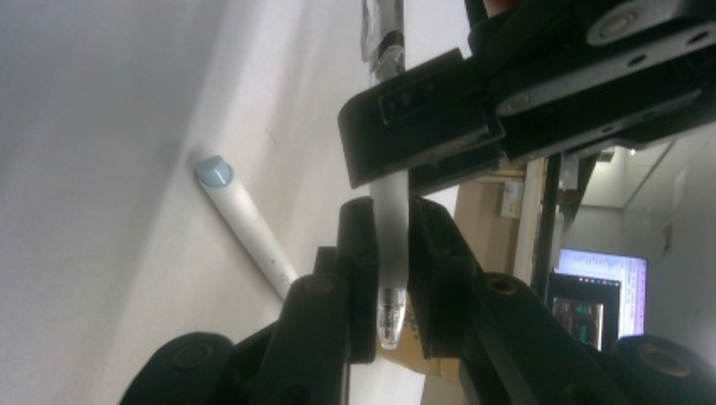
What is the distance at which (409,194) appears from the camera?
12.0 cm

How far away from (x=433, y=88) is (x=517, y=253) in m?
1.63

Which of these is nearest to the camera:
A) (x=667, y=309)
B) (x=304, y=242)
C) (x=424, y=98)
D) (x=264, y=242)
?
(x=424, y=98)

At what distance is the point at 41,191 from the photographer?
0.305 ft

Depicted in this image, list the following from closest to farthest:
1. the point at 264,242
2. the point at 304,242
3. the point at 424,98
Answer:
the point at 424,98 → the point at 264,242 → the point at 304,242

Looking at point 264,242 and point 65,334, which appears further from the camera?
point 264,242

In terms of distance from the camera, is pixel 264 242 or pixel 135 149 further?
pixel 264 242

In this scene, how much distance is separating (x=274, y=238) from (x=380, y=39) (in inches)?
3.76

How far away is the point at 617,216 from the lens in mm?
3441

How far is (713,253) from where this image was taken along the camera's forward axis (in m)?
2.76

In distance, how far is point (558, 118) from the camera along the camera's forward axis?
0.361 ft

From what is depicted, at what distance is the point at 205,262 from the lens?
14.2cm

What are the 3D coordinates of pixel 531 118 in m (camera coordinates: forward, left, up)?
(0.114, -0.054, 0.026)

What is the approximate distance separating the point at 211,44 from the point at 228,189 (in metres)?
0.05

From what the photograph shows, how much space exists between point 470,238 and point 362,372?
4.992ft

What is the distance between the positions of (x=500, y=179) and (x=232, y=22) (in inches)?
67.94

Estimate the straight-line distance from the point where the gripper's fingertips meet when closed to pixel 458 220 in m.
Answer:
1.73

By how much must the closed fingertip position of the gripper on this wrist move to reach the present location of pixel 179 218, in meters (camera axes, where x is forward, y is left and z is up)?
(0.018, 0.072, 0.001)

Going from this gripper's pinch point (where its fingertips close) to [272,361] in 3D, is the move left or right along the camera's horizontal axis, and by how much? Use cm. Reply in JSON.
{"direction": "left", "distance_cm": 2.1}

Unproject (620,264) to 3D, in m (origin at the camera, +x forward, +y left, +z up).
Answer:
(3.253, -2.350, -0.552)

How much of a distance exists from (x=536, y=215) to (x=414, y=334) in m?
1.46

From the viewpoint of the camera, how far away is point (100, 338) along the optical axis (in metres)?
0.11

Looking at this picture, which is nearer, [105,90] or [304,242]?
[105,90]

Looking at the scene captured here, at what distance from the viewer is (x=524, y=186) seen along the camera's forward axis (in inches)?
64.46

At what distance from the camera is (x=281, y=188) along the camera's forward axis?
178 millimetres

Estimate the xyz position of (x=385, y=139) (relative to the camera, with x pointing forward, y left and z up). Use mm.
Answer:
(91, -7, 16)

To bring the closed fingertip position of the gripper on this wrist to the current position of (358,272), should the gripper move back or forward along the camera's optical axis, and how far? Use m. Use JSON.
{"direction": "back", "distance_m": 0.043}
